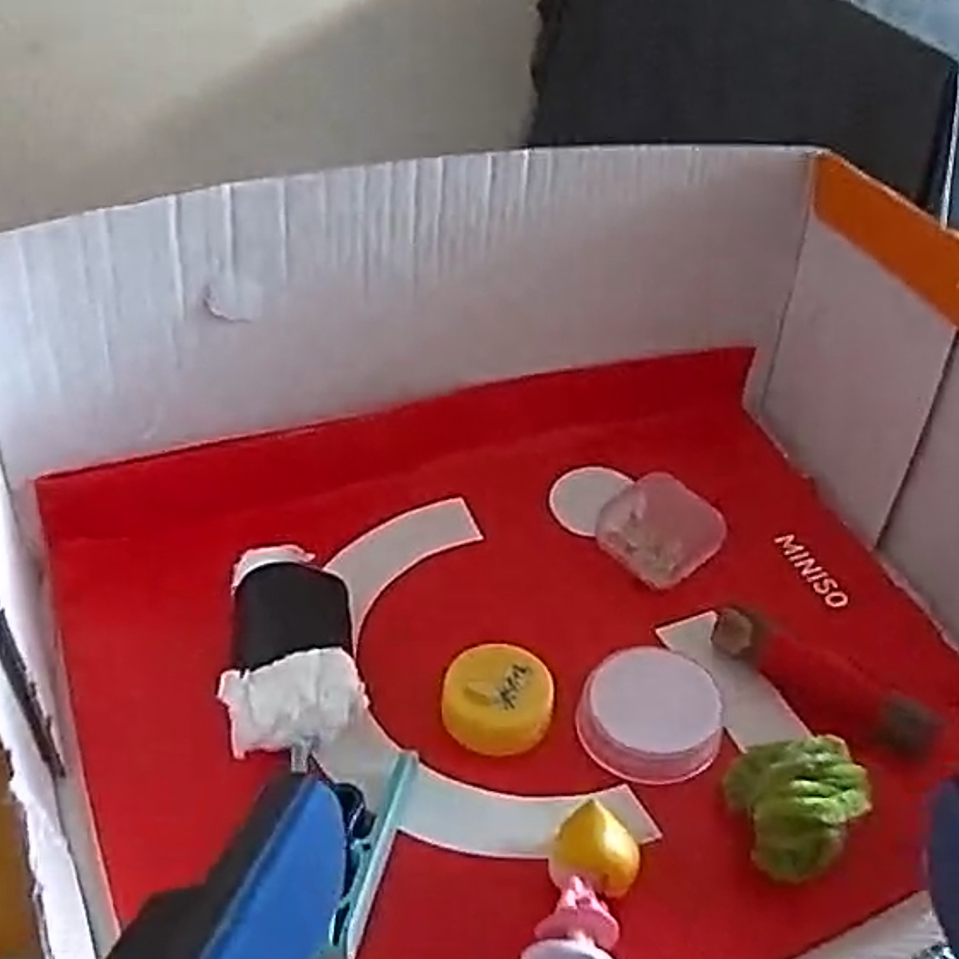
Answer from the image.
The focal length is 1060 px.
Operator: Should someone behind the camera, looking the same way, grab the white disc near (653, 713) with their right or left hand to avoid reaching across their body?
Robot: right
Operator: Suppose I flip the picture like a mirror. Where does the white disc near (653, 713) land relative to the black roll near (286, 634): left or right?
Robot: left
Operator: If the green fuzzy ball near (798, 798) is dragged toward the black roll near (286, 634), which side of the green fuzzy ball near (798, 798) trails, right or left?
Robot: right
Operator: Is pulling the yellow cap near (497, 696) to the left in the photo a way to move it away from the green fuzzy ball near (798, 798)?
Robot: yes
